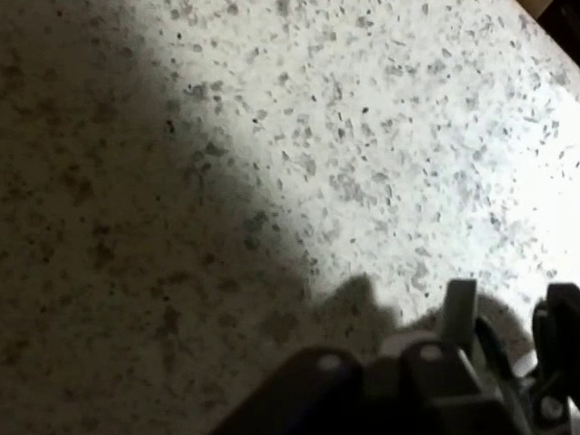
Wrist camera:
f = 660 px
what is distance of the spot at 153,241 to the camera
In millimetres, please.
282 mm
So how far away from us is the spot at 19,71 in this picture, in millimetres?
288 mm
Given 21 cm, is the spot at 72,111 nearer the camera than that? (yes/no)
No
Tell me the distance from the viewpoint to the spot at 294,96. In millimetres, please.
276 mm
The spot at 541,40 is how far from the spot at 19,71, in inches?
8.3 in
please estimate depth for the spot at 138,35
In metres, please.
0.284 m
